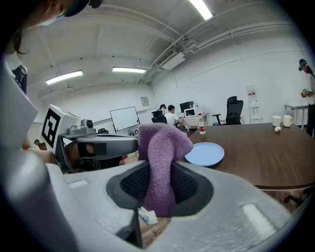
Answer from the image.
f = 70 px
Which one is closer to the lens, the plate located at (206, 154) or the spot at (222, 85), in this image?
the plate located at (206, 154)
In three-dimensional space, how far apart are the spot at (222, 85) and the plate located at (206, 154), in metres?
2.89 meters
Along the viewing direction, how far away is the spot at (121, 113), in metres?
3.26 meters
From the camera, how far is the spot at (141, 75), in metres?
3.56 meters
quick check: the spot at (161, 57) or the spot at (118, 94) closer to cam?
the spot at (161, 57)
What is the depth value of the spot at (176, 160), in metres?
0.10 meters
